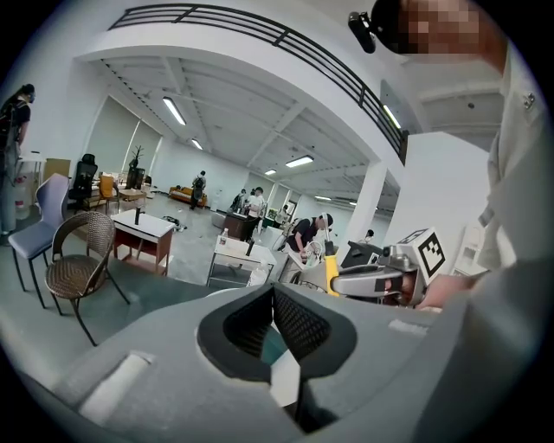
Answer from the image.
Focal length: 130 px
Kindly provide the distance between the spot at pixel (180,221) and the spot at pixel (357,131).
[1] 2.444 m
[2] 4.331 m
2
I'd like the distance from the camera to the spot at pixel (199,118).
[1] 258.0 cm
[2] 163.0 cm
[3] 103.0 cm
1
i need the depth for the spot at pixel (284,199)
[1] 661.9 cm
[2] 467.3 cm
2
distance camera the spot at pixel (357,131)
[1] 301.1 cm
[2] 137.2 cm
2
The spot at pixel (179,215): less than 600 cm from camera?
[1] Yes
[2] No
1
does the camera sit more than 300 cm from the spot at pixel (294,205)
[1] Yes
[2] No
1
